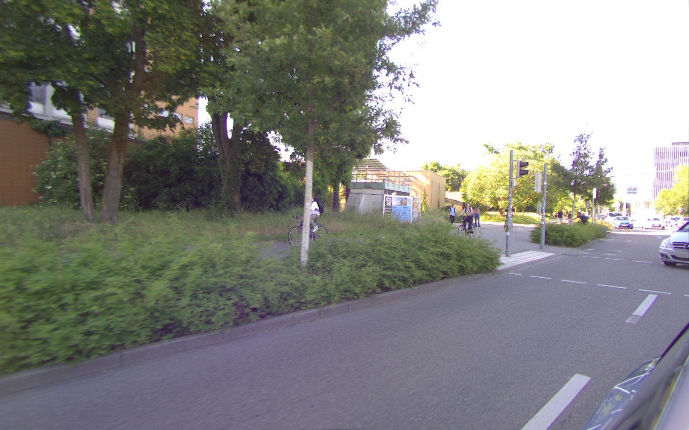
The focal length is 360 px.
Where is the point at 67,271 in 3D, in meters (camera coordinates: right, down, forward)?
(-2.90, 0.62, 3.79)

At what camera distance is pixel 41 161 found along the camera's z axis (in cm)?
1826

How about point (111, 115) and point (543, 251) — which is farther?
point (543, 251)

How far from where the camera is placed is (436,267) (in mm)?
7147

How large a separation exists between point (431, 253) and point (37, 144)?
820 inches

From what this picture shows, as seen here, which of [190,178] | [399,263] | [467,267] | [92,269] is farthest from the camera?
[190,178]

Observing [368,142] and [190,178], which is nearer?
[368,142]

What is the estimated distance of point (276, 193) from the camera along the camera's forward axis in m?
25.1

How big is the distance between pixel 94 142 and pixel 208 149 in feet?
18.4

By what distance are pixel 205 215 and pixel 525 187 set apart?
106ft

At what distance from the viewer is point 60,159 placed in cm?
1790

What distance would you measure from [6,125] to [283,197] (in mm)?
14566

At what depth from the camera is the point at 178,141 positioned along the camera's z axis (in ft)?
78.0

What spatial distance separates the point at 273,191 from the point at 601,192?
25242mm

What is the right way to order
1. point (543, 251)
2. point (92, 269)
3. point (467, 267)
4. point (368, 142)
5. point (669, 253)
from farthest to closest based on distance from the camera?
point (543, 251), point (669, 253), point (467, 267), point (368, 142), point (92, 269)

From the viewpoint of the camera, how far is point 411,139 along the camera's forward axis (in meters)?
6.38

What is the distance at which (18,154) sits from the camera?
57.4 ft

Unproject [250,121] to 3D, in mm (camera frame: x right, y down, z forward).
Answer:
(-1382, -1331, 5512)

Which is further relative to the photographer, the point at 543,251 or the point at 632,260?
the point at 543,251

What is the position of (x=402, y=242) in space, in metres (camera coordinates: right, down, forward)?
(1.23, 0.61, 7.06)

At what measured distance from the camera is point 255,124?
18.7 ft

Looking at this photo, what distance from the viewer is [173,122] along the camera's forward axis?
1117cm

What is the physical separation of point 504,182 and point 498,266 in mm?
30240
